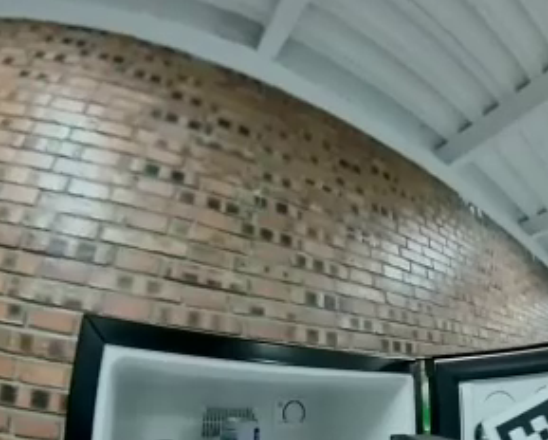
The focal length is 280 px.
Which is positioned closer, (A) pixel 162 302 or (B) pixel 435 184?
(A) pixel 162 302

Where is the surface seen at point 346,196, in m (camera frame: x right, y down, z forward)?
(0.308, -0.108, 1.237)

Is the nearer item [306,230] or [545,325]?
[306,230]

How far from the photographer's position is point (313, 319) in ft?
2.811

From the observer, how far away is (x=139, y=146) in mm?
897

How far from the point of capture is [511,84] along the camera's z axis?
5.293 feet

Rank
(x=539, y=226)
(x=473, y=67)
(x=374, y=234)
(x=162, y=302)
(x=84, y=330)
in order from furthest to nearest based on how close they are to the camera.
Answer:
(x=539, y=226) → (x=473, y=67) → (x=374, y=234) → (x=162, y=302) → (x=84, y=330)

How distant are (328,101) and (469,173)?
1492 millimetres

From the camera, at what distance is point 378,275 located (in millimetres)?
1096

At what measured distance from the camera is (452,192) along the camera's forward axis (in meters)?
1.892

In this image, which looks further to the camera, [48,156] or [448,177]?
[448,177]

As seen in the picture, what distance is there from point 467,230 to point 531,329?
1.133 metres

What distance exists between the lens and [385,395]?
13.41 inches

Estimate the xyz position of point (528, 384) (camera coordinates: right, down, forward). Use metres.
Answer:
(0.306, 0.174, 0.230)

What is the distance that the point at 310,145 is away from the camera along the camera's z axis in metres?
1.293

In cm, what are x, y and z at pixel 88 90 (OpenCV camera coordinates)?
(-64.2, -48.8, 92.5)

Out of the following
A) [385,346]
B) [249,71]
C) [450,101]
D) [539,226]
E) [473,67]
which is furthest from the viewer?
[539,226]

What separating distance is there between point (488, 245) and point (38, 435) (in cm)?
260.0

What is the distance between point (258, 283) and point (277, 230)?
0.211 metres

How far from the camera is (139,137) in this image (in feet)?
3.003

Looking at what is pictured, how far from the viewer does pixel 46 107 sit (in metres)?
0.822

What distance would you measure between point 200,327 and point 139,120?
0.722 metres

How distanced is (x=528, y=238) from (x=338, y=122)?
260.9 centimetres
